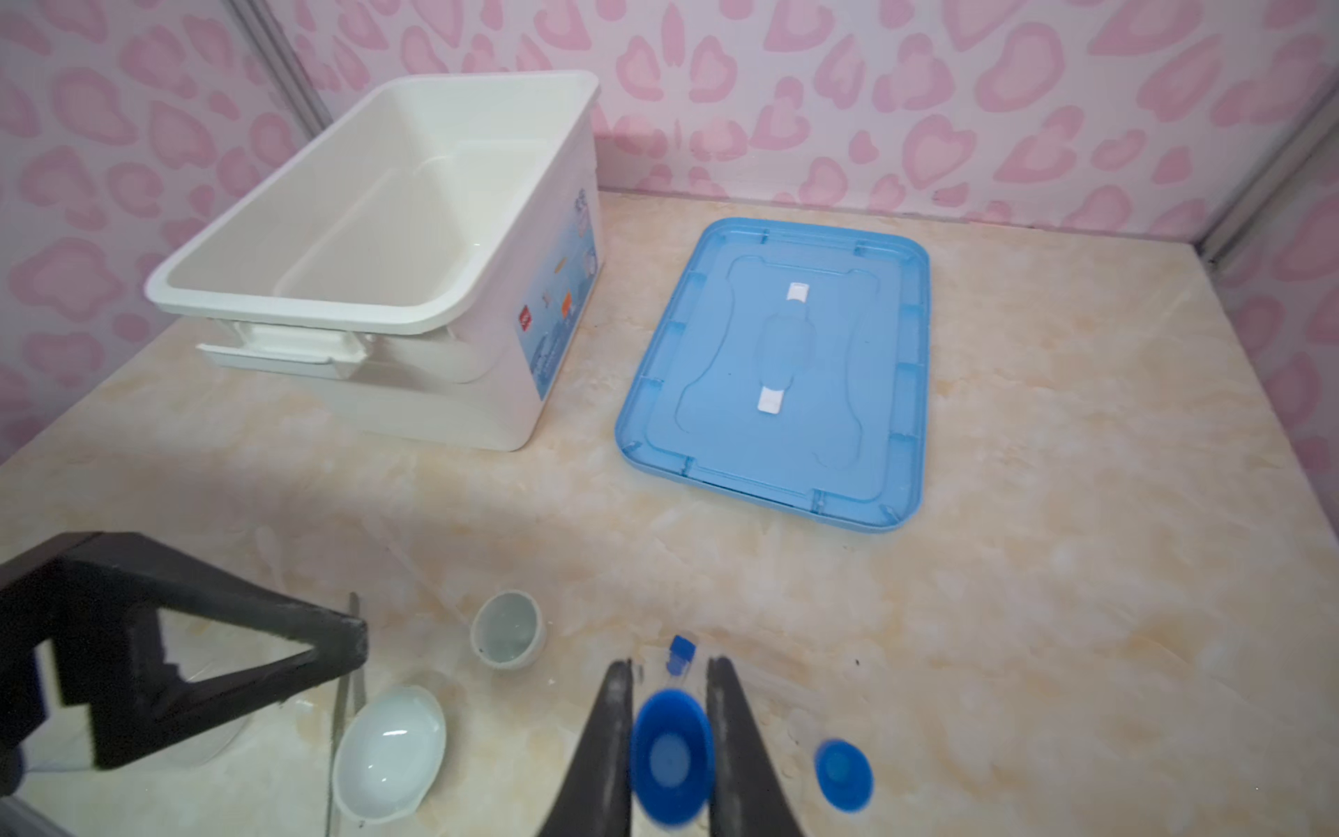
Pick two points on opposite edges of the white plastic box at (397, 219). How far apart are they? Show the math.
True size ~ 32.5 cm
Edge pixels: (322, 398), (459, 75)
Apparent size = sqrt((459 - 322)**2 + (398 - 75)**2) = 351 px
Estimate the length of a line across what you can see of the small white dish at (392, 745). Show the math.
True size ~ 6.0 cm
Edge pixels: (345, 732), (434, 776)
Apparent size = sqrt((434 - 345)**2 + (776 - 732)**2) = 99 px
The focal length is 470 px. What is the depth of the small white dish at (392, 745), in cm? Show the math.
Distance = focal length * true size / apparent size = 470 * 6.0 / 99 = 28.5 cm
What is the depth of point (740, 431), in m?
0.40
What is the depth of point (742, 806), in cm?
6.0
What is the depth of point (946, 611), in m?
0.31
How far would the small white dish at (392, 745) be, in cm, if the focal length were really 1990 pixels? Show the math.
Distance = focal length * true size / apparent size = 1990 * 6.0 / 99 = 120.6 cm
